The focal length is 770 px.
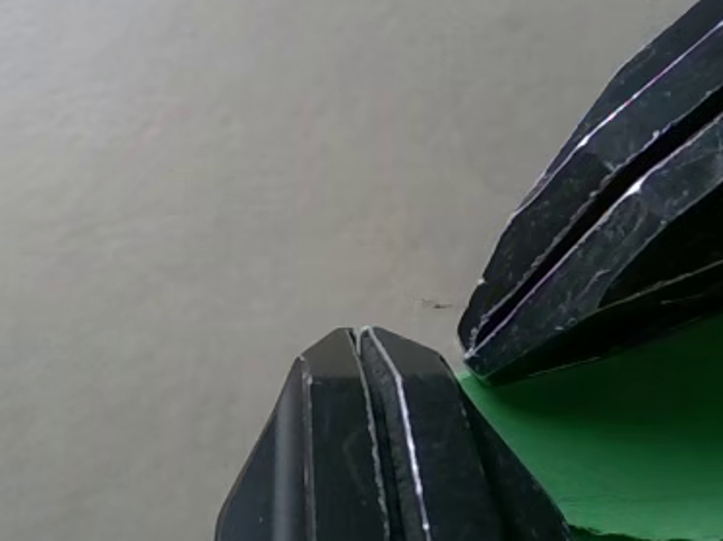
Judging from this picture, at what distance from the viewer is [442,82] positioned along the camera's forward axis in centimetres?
13.7

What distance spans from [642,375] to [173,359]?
0.063m

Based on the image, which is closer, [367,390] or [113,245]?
[367,390]

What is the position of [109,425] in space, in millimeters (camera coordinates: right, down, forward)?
(-33, 20, 96)

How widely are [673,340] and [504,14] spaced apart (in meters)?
0.071

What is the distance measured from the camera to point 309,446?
66mm

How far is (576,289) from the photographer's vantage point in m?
0.091

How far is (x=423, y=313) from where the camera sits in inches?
4.35

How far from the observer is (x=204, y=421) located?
97mm

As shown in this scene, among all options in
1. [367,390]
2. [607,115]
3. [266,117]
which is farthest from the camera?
[266,117]

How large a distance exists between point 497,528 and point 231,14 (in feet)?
0.375

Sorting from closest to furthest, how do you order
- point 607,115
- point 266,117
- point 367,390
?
point 367,390
point 607,115
point 266,117

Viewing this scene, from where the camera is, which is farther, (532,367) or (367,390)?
(532,367)

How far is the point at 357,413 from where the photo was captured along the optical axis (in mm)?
70

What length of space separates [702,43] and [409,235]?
46 millimetres

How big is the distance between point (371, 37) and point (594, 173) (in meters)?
0.064

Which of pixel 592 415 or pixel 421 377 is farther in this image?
pixel 592 415

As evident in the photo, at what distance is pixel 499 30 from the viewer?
0.145 m

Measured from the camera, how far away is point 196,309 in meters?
0.108

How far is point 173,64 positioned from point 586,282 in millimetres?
84

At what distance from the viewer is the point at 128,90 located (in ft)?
0.434

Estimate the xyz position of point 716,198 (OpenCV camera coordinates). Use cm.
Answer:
(3.7, -0.8, 8.4)

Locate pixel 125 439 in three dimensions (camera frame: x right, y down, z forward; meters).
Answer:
(-0.030, 0.022, 0.095)
